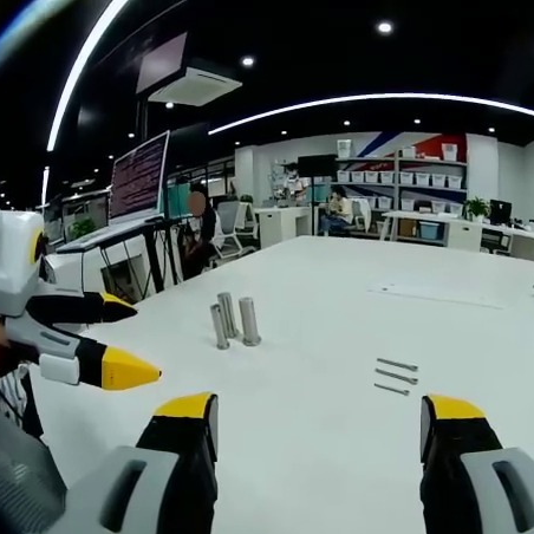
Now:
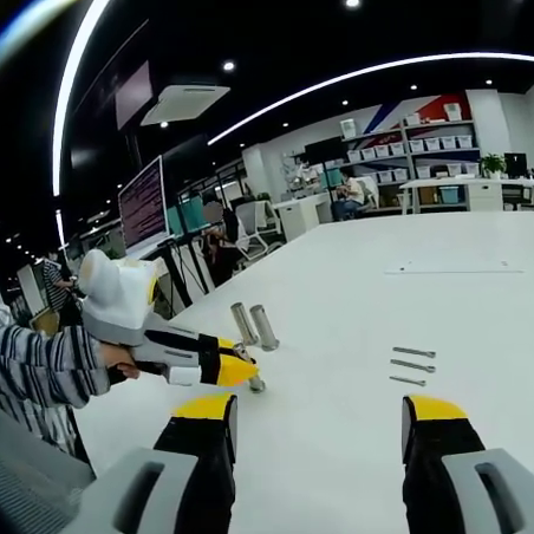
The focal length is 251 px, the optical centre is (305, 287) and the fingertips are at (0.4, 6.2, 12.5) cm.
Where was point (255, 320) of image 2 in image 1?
[241, 313]
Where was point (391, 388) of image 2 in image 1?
[375, 395]
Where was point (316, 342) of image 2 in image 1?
[299, 343]
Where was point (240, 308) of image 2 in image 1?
[227, 299]
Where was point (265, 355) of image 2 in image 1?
[245, 349]
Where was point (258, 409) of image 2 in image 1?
[238, 404]
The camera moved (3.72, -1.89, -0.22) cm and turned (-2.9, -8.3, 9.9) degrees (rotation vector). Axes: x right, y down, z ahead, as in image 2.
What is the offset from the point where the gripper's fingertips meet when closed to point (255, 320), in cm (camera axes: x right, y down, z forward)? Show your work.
In image 1: (241, 313)
Lens distortion: small
Corrected for the turn = (241, 313) rotated by (2.9, 8.3, -9.9) degrees = (283, 307)
Shift in x = 283 - 255 = 28 px
Pixels from centre = 283 - 305 = -22 px
Depth = (focal length * move right - pixels from centre * move ahead) / shift = (251 * 3.72 - (-22) * (-0.22)) / 28 = (933.72 - 4.84) / 28 = 928.88 / 28 = 33.2 cm
Right of the camera = (x - centre x) * depth / focal length = (255 - 305) * 33.2 / 251 = -6.6 cm
Down from the camera = (y - centre y) * depth / focal length = (320 - 287) * 33.2 / 251 = 4.4 cm
From the fingertips = (right, down, depth) - fingertips = (-6.6, 4.4, 33.2) - (0.4, 6.2, 12.5) = (-7.0, -1.8, 20.7) cm
Between the fingers? no
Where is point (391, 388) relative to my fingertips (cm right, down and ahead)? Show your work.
In image 1: (375, 395)
Lens distortion: significant, but it mostly cancels in the depth
Corrected for the turn = (375, 395) rotated by (2.9, 8.3, -9.9) degrees = (432, 369)
Shift in x = 432 - 391 = 41 px
Pixels from centre = 432 - 305 = 127 px
Depth = (focal length * move right - pixels from centre * move ahead) / shift = (251 * 3.72 - 127 * (-0.22)) / 41 = (933.72 - (-27.94)) / 41 = 961.66 / 41 = 23.5 cm
Right of the camera: about 8.9 cm
Down from the camera: about 10.5 cm
From the fingertips = (right, down, depth) - fingertips = (8.9, 10.5, 23.5) - (0.4, 6.2, 12.5) = (8.5, 4.3, 11.0) cm
Between the fingers? no
